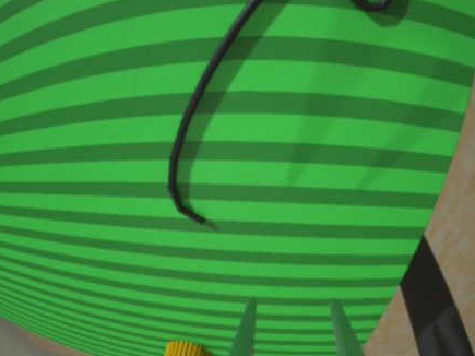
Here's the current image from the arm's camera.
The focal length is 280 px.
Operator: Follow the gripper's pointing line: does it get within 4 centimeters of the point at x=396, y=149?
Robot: no
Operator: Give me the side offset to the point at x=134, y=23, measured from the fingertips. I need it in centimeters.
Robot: 6.6 centimeters to the left
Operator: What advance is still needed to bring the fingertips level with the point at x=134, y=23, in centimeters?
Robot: 3.7 centimeters
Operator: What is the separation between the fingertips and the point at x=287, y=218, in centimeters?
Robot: 4.8 centimeters
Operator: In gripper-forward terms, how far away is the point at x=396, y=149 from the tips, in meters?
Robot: 0.039 meters
